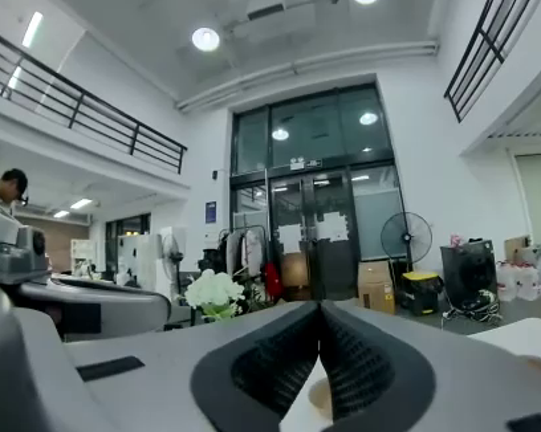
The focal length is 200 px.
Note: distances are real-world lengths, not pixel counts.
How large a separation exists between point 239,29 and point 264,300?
5.666 m

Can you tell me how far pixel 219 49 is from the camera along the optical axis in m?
4.178

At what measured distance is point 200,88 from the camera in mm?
5403

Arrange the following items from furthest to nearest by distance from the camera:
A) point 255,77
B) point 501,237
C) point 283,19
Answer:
point 255,77
point 283,19
point 501,237

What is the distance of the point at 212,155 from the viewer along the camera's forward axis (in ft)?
16.820

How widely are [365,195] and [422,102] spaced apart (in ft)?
7.999

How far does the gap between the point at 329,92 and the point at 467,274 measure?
16.078 feet

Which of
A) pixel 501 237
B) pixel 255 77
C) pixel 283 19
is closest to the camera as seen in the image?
pixel 501 237

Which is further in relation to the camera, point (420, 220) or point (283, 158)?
point (283, 158)

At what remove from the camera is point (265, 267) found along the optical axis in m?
3.999

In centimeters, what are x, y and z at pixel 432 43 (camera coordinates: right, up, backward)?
(336.4, 391.7, -259.3)

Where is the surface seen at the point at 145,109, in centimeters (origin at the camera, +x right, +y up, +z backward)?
(-320.4, 251.9, -443.9)

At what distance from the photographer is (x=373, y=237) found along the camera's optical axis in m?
3.592

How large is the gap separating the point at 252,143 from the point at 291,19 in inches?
120.29

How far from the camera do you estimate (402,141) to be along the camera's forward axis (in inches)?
127.34

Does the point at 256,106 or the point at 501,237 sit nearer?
the point at 501,237

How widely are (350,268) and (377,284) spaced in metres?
1.044

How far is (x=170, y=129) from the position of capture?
16.964 feet

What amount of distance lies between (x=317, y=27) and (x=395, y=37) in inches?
75.20

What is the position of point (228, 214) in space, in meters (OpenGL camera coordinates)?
(-1.004, 0.043, -4.930)

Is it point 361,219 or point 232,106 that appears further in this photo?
point 232,106

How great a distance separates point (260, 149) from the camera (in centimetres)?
498.0

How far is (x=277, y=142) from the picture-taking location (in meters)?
4.794
